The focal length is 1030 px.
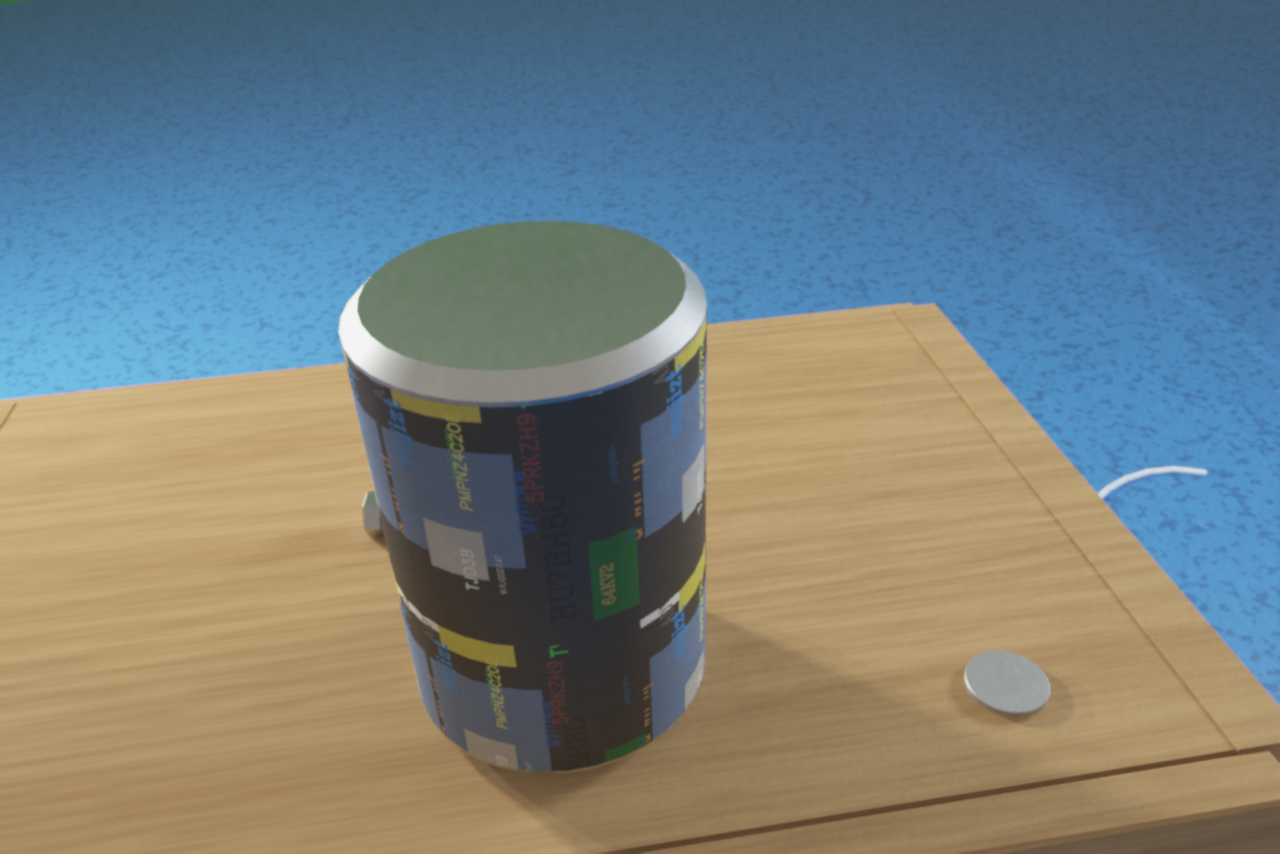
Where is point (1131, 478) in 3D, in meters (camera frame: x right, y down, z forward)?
(0.360, 0.038, 0.757)

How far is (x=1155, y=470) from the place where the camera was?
0.762 meters

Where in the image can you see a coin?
[1007,684]

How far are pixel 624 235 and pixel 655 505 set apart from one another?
0.062 m

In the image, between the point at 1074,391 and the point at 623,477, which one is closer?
the point at 623,477

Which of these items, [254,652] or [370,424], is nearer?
[370,424]

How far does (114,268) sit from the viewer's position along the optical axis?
1124mm

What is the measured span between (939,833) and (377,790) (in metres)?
0.128

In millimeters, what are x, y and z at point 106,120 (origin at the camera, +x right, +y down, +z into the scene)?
(-807, -464, 1564)

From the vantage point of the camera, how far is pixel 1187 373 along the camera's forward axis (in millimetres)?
878

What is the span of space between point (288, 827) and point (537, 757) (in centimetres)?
5.8

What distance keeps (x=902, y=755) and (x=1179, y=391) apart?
0.730 m

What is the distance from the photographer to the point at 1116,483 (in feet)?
2.463

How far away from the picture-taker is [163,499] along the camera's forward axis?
33.5 cm

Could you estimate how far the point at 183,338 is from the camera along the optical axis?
98.7cm

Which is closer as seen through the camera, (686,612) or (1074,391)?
(686,612)

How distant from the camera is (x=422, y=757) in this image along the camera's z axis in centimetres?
24.8

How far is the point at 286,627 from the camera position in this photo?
11.24 inches
